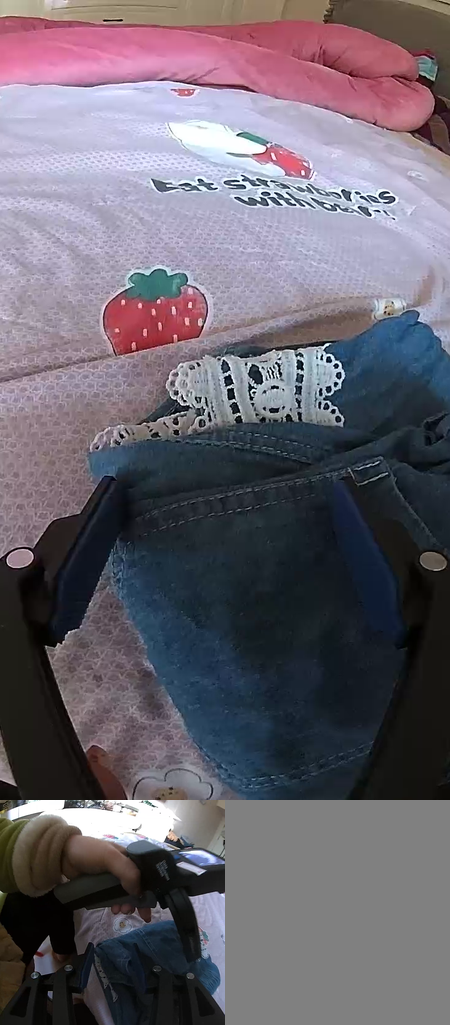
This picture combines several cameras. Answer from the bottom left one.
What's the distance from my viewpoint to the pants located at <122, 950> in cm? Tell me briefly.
About 15.4 centimetres from the camera.
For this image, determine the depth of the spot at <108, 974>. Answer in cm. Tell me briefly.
Roughly 14.4 centimetres.
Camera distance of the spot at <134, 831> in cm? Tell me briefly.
Its depth is about 119.0 centimetres.
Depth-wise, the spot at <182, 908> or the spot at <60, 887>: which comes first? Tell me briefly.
Pretty sure it's the spot at <182, 908>.
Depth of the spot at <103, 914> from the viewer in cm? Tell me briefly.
Its depth is about 22.1 centimetres.
